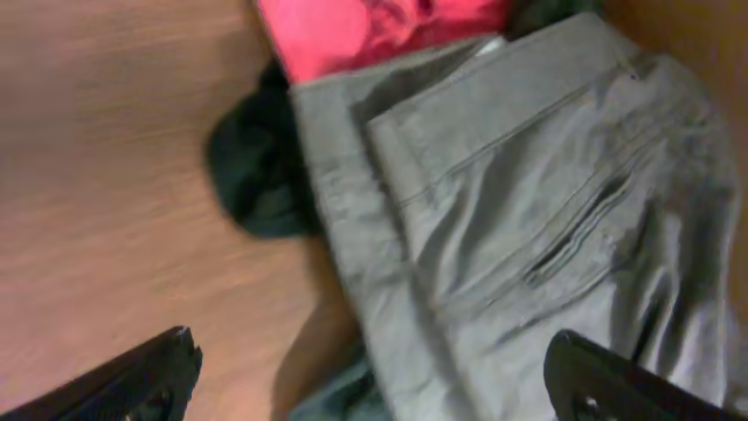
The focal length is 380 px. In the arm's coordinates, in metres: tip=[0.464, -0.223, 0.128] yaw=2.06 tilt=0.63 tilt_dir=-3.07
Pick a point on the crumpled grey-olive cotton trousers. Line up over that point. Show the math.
Crumpled grey-olive cotton trousers: pixel (526, 211)
Going straight down, the gripper lands at: (305, 299)
Error right in the image ~ 0.095 m
Error up in the image ~ 0.046 m
Image right, in the arm's axes = (cos(yaw), sin(yaw)) = (cos(2.06), sin(2.06)) = (-0.470, 0.883)
Image up, in the arm's axes = (-sin(yaw), cos(yaw)) = (-0.883, -0.470)
Move = error right * image right + error up * image up = 0.095 * (-0.470, 0.883) + 0.046 * (-0.883, -0.470) = (-0.085, 0.062) m
Goal = tip + move = (0.464, -0.223) + (-0.085, 0.062) = (0.379, -0.161) m
Length of the move = sqrt((-0.085)**2 + 0.062**2) = 0.105 m
Already lined up (within 0.02 m)? 0.105 >= 0.02, so no
